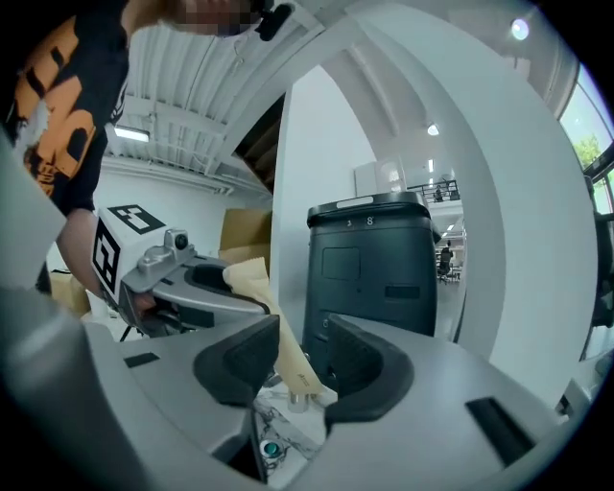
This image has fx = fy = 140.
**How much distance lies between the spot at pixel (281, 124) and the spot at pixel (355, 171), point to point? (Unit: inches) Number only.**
41.5

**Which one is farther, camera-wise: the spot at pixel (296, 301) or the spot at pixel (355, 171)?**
spot at pixel (355, 171)

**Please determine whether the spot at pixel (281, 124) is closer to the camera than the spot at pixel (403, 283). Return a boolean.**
false

